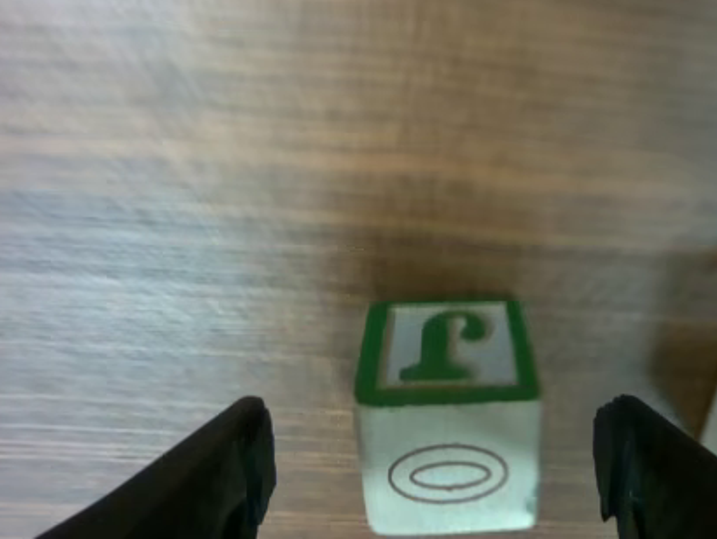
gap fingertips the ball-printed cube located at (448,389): 1 centimetre
